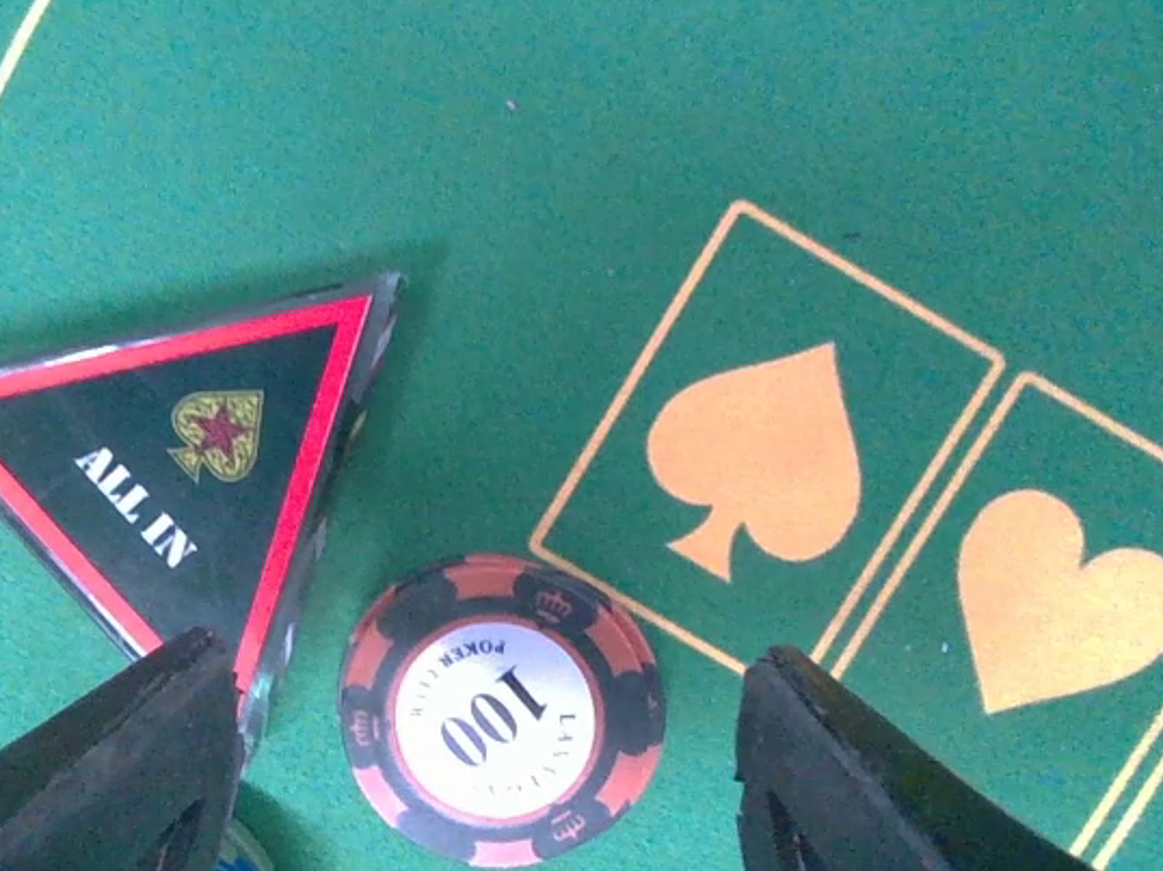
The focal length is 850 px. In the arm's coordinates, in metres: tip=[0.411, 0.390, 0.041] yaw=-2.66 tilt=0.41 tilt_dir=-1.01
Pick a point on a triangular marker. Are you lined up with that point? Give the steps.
Triangular marker: at (163, 463)
Going straight down, the gripper lands at: (501, 647)
Offset right in the image ~ -0.043 m
Offset up in the image ~ 0.024 m
Image right, in the arm's axes = (cos(yaw), sin(yaw)) = (cos(-2.66), sin(-2.66)) = (-0.886, -0.463)
Image up, in the arm's axes = (-sin(yaw), cos(yaw)) = (0.463, -0.886)
Move = offset right * image right + offset up * image up = -0.043 * (-0.886, -0.463) + 0.024 * (0.463, -0.886) = (0.049, -0.001) m
Target = tip + move = (0.411, 0.390) + (0.049, -0.001) = (0.460, 0.389) m
Length of the move = sqrt(0.049**2 + (-0.001)**2) = 0.049 m
Lined up (within 0.02 m)? 0.049 >= 0.02, so no
